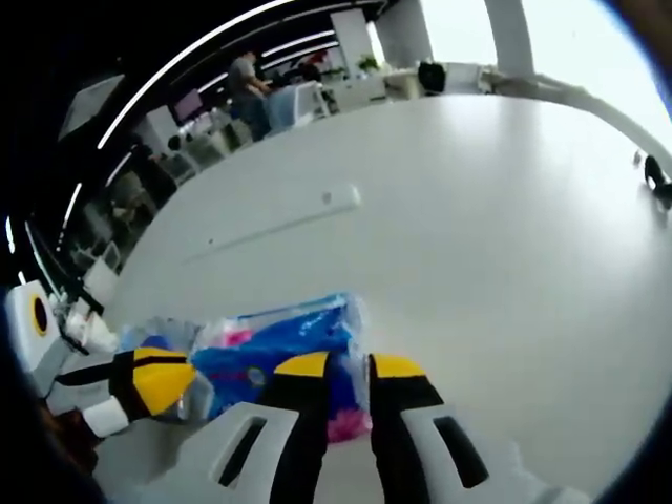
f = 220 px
the power strip at (x=278, y=226) z-depth - 278 millimetres
the power strip at (x=278, y=226) to the spot at (x=334, y=219) straight line - 78 millimetres
3D dist the spot at (x=441, y=170) to the spot at (x=269, y=107) - 1892 millimetres
